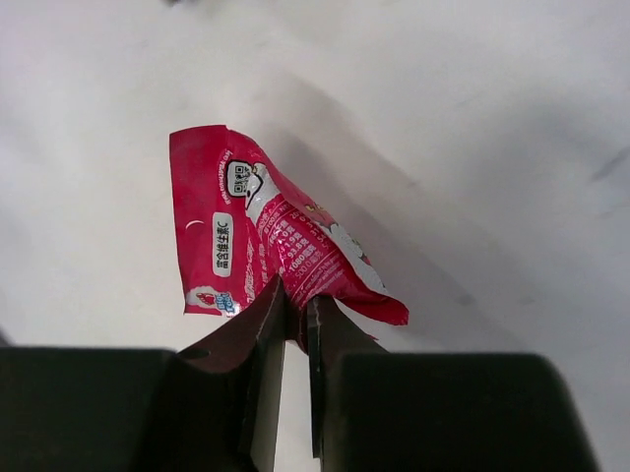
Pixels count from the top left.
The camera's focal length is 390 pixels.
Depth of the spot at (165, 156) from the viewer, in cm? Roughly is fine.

That's 21 cm.

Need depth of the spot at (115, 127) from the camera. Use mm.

About 217 mm.

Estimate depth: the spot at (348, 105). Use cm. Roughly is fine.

Estimated at 16 cm.

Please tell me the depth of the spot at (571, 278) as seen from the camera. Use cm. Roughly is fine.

14 cm or so.

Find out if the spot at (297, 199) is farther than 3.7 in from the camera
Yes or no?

Yes

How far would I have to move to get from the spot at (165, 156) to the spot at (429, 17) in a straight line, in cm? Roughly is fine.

Somewhere around 14 cm.

